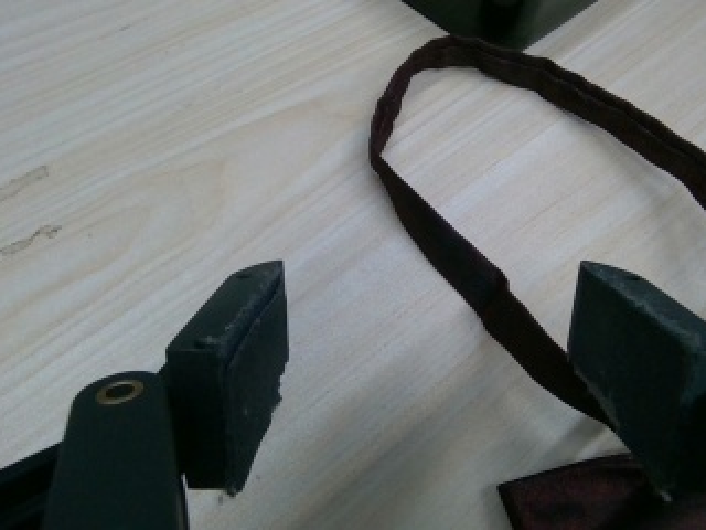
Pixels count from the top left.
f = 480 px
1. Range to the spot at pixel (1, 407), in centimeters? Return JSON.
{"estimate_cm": 13.8}
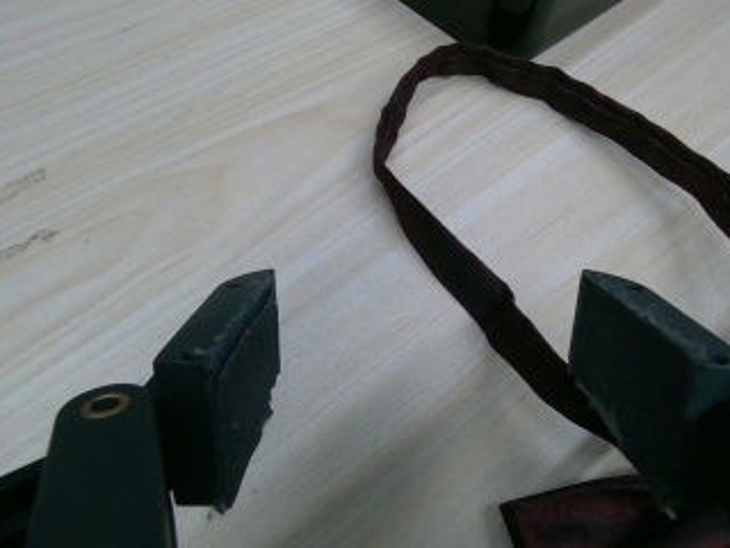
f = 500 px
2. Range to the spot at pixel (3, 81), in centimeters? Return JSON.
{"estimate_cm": 19.6}
